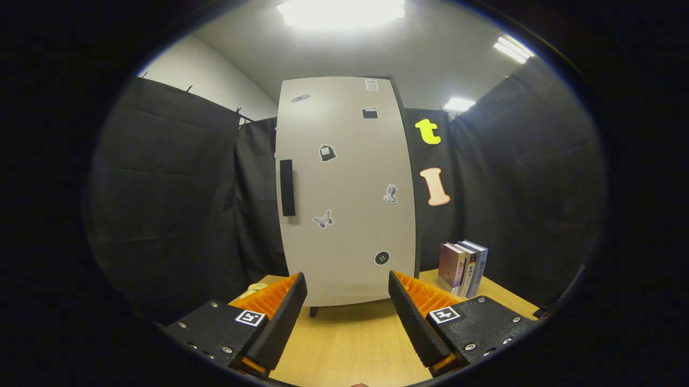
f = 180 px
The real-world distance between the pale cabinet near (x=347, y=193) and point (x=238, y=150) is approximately one hundred seven centimetres.
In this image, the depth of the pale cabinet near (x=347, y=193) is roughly forty-one centimetres.
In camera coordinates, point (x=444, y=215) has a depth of one hundred seven centimetres.
